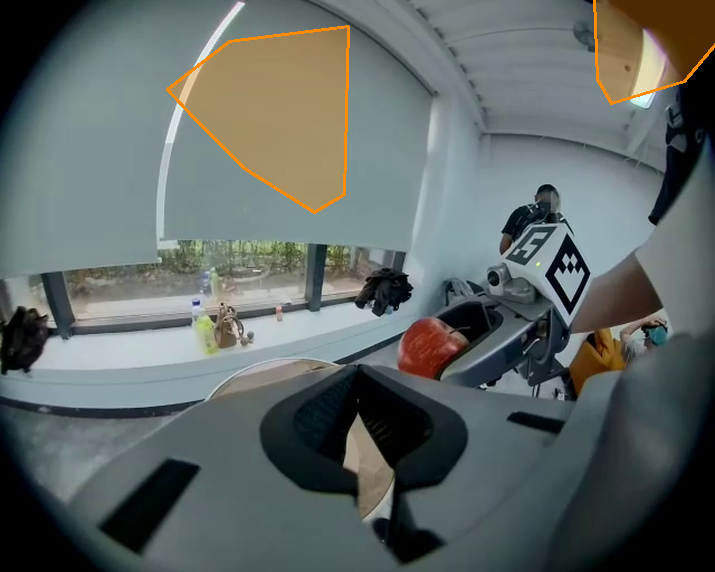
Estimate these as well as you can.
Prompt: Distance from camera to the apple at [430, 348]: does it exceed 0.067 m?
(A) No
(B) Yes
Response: (B)

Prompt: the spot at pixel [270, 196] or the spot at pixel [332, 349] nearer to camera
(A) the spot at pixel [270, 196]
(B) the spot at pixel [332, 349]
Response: (A)

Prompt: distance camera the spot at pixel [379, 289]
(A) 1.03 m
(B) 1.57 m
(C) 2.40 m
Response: (B)

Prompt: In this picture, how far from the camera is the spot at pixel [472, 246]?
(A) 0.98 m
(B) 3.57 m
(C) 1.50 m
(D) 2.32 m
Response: (D)

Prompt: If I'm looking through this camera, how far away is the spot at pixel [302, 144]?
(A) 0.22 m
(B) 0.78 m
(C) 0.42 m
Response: (B)

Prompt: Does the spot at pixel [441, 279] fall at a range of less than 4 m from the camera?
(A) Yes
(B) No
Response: (A)

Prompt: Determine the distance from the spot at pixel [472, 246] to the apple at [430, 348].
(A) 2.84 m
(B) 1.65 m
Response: (A)

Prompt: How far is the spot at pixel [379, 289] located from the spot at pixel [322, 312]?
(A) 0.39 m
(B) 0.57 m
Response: (B)

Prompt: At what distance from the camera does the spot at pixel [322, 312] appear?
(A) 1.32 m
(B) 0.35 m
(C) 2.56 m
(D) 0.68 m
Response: (A)

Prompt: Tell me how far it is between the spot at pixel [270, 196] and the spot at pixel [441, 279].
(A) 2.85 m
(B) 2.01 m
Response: (B)

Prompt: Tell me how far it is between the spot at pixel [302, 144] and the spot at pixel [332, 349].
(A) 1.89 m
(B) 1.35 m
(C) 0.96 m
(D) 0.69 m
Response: (B)

